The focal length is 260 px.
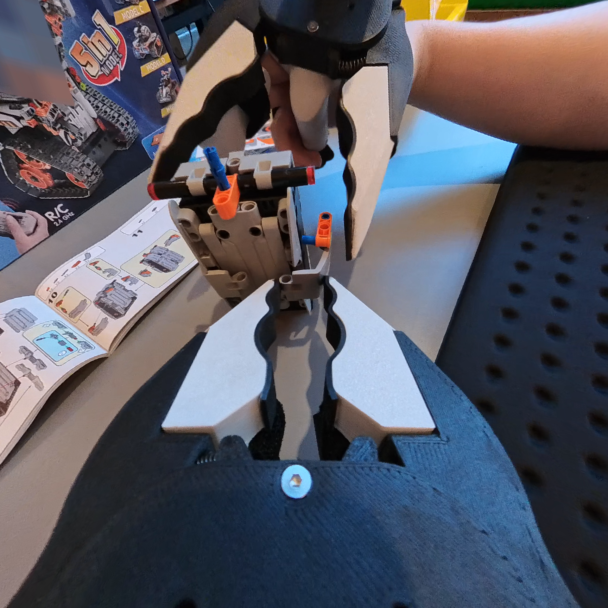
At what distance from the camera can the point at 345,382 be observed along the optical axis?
0.245 ft

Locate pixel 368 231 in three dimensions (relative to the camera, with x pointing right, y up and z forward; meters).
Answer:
(0.061, 0.069, 0.243)

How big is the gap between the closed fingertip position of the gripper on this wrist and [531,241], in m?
0.18

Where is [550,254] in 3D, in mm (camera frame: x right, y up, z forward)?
(175, 35, 181)

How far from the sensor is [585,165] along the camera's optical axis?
225 mm

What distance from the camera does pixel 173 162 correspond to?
14.6cm

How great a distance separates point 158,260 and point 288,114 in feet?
0.57

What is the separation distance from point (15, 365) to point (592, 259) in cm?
42.0

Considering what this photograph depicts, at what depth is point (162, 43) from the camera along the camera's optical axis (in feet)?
1.00

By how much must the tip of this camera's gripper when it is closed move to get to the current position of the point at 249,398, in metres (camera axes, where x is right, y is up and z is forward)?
(-0.015, -0.040, -0.082)

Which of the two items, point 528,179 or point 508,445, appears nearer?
point 508,445

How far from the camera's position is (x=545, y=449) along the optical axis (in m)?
0.12

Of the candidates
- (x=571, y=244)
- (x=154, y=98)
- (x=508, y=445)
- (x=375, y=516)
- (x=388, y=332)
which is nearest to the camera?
(x=375, y=516)

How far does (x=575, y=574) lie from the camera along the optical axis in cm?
10.2

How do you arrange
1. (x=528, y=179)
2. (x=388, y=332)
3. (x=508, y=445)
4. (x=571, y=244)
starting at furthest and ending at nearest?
(x=528, y=179), (x=571, y=244), (x=508, y=445), (x=388, y=332)

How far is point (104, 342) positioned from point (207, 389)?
188 millimetres

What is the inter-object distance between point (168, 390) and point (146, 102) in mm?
398

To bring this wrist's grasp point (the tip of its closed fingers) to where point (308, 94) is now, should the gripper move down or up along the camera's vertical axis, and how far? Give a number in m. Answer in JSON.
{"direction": "up", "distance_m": 0.120}

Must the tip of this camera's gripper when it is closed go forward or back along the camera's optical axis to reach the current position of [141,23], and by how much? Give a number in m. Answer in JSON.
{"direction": "forward", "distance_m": 0.127}

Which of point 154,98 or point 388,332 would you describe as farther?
point 154,98

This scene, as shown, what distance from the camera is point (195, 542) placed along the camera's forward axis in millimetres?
43

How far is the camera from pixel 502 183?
0.25m

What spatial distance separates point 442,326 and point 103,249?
329 millimetres

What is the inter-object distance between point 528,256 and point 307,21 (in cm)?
20.2

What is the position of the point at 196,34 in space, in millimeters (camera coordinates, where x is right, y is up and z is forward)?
(-989, 2468, 2340)

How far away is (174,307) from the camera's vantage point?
8.75 inches

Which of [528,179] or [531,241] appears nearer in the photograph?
[531,241]
